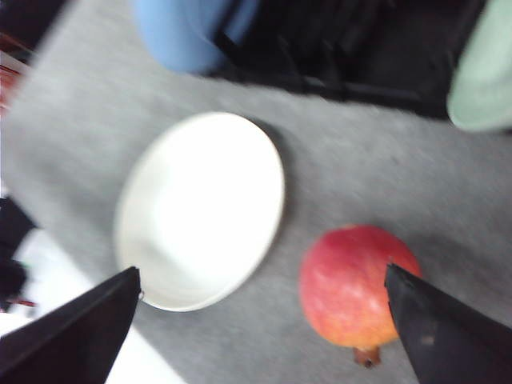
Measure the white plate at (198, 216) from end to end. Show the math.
Physical size ≈ 19.8 cm
Opposite edges: (149, 303), (248, 120)
Size in pixels = sqrt((248 - 149)^2 + (303 - 120)^2) = 208 px
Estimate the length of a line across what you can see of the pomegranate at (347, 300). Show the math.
Physical size ≈ 7.6 cm
Opposite edges: (322, 336), (393, 236)
Size in pixels = sqrt((393 - 322)^2 + (336 - 236)^2) = 123 px
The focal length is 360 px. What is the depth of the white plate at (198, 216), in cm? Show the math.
Depth = focal length * physical size / size in pixels = 360 * 19.8 / 208 = 34.3 cm
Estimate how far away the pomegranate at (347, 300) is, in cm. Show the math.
Depth = focal length * physical size / size in pixels = 360 * 7.6 / 123 = 22.2 cm
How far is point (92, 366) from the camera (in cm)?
9.4
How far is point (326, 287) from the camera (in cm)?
21.6
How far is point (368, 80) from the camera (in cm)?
32.5
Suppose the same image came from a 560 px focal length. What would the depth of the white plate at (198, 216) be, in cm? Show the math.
Depth = focal length * physical size / size in pixels = 560 * 19.8 / 208 = 53.3 cm
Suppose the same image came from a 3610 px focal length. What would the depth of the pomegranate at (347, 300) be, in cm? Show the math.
Depth = focal length * physical size / size in pixels = 3610 * 7.6 / 123 = 223.1 cm
